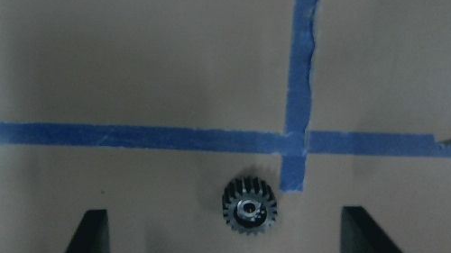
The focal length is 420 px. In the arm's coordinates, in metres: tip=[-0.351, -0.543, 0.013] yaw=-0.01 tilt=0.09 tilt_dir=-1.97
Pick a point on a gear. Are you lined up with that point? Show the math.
Gear: at (248, 199)
Spot straight below the gripper: (221, 203)
Offset right in the picture ≈ 0.010 m
Offset up in the picture ≈ 0.003 m
Picture right, in the arm's axes = (cos(yaw), sin(yaw)) = (cos(-0.01), sin(-0.01)) = (1.000, -0.010)
Picture up, in the arm's axes = (-sin(yaw), cos(yaw)) = (0.010, 1.000)
Move = offset right × picture right + offset up × picture up = 0.010 × (1.000, -0.010) + 0.003 × (0.010, 1.000) = (0.010, 0.003) m
Goal = tip + move = (-0.351, -0.543) + (0.010, 0.003) = (-0.341, -0.540) m
Distance to move = √(0.010² + 0.003²) = 0.010 m
Lined up (within 0.02 m)? 0.010 < 0.02, so yes
